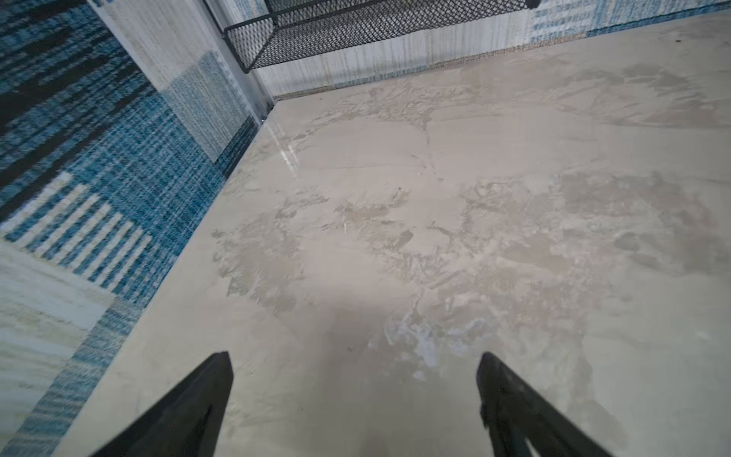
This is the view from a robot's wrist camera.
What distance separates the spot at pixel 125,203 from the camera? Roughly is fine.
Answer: 12 in
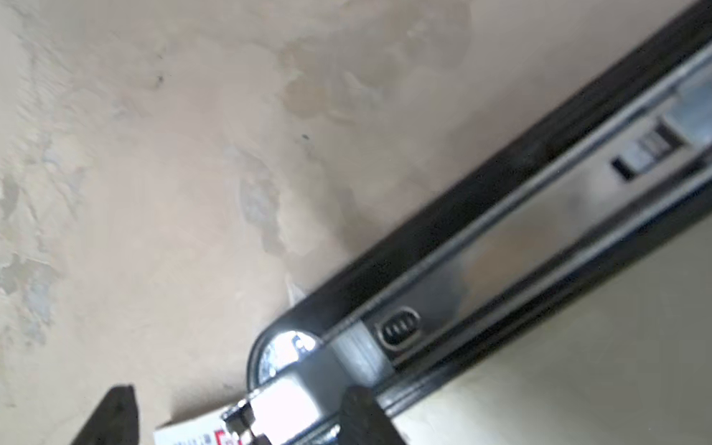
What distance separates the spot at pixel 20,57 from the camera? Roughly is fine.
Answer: 8 in
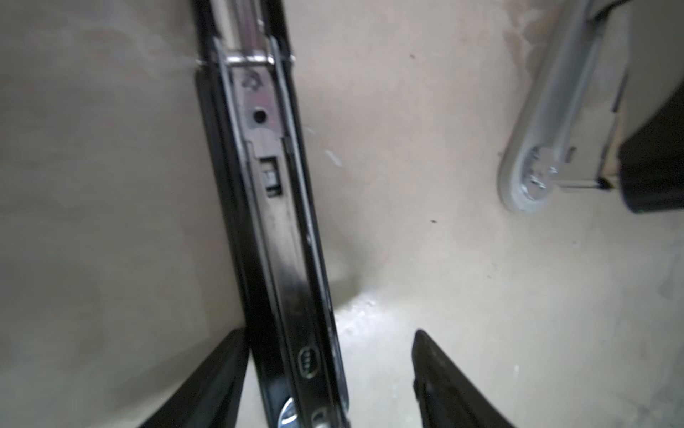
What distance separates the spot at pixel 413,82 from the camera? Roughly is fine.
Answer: 4 in
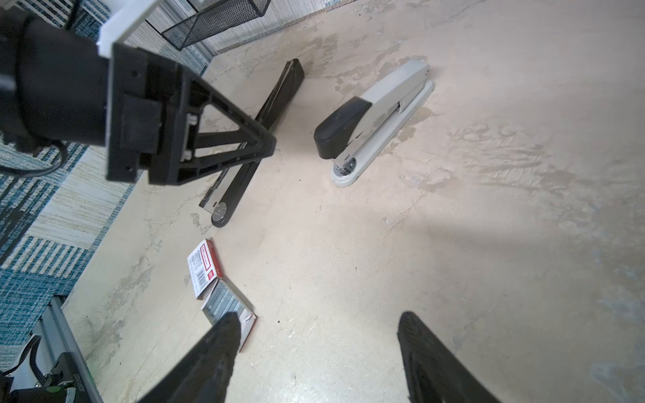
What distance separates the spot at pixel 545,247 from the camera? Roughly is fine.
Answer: 6 in
